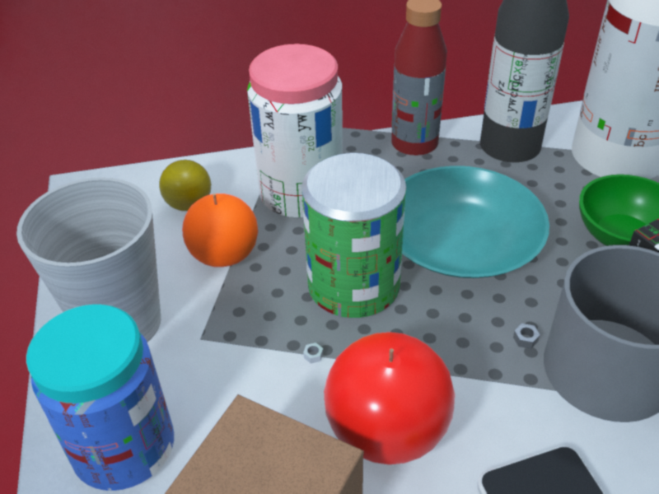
Query: Does the camera see the can located at (353, 234) from a shorter distance than the bottle located at (418, 80)? Answer in JSON.
Result: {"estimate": true}
Query: Find the depth of the jar located at (101, 395). Use m. Round it. Answer in JSON.
Result: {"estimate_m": 0.42}
Query: How far into the scene is the bowl located at (619, 207), counting from the camera, in m? Round it. Answer in JSON.
Result: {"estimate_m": 0.66}
Query: distance from camera to point (95, 115), in m? Round it. Answer in JSON.
Result: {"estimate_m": 2.23}
Query: Estimate the distance that separates the bowl located at (619, 207) and the can located at (353, 234). Use m. Round it. Answer in JSON.
Result: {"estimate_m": 0.28}
Query: Find the distance between point (95, 115) and the jar located at (101, 395). Use m. Round it. Answer in JSON.
Result: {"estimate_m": 1.96}
